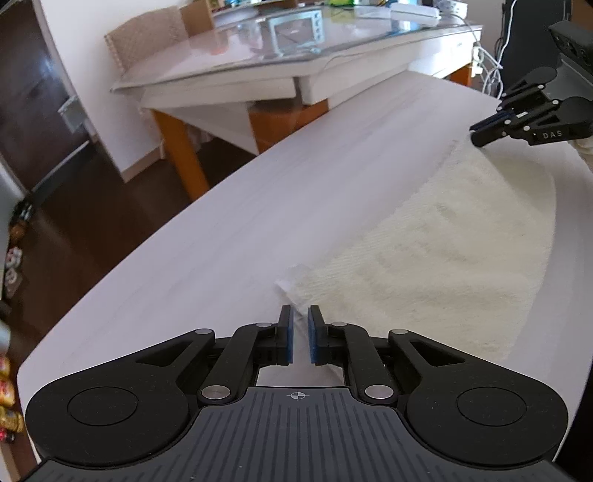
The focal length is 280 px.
camera to pixel (82, 172) distance pls
Answer in inches. Answer: approximately 71.2 in
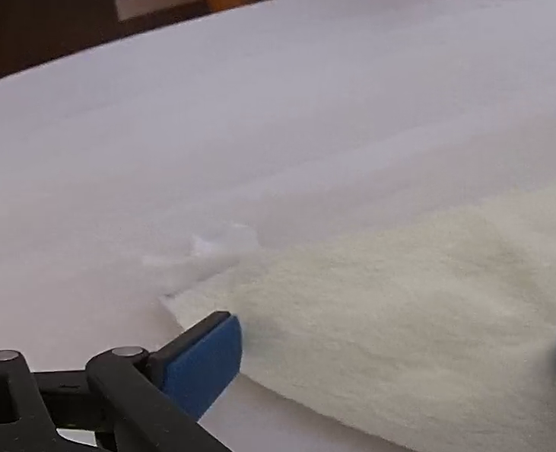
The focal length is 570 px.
camera to pixel (525, 326) distance pls
Answer in inches. Answer: approximately 6.5 in
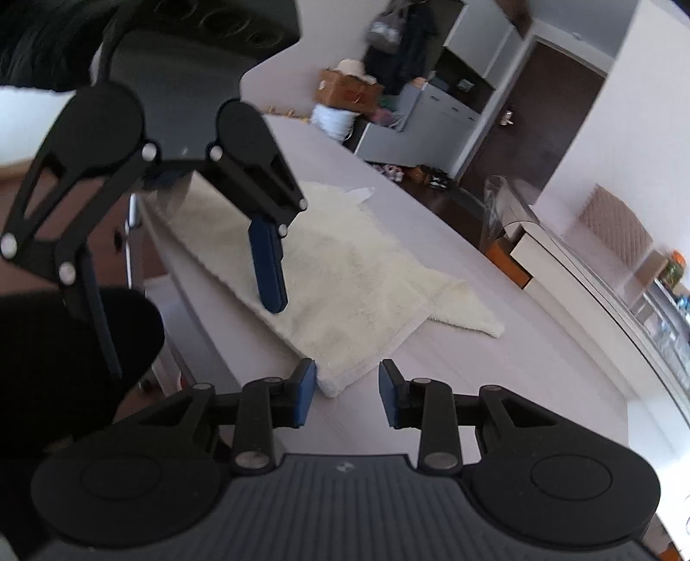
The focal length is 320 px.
camera to pixel (504, 172) distance pls
Answer in inches. Answer: approximately 114.5 in
